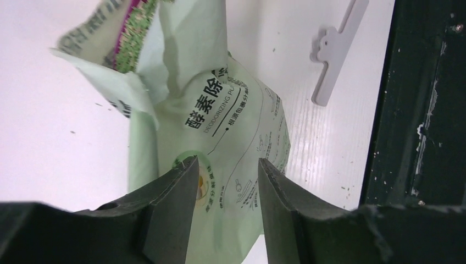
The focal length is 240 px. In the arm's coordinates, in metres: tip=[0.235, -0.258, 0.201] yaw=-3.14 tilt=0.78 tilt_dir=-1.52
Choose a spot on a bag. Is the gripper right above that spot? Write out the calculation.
Bag: at (203, 111)
Where the gripper would land: (241, 130)
Offset right in the picture: about -0.019 m
Offset up in the picture: about 0.031 m
Picture right, in the arm's axes = (cos(yaw), sin(yaw)) = (cos(-3.14), sin(-3.14)) = (-1.000, -0.002)
Picture up, in the arm's axes = (-sin(yaw), cos(yaw)) = (0.002, -1.000)
Move = offset right * picture right + offset up * picture up = -0.019 * (-1.000, -0.002) + 0.031 * (0.002, -1.000) = (0.019, -0.031) m
Target = tip + move = (0.235, -0.258) + (0.019, -0.031) = (0.254, -0.289) m
Distance to move = sqrt(0.019^2 + (-0.031)^2) = 0.036 m
Lined up (within 0.02 m)? 0.036 >= 0.02, so no
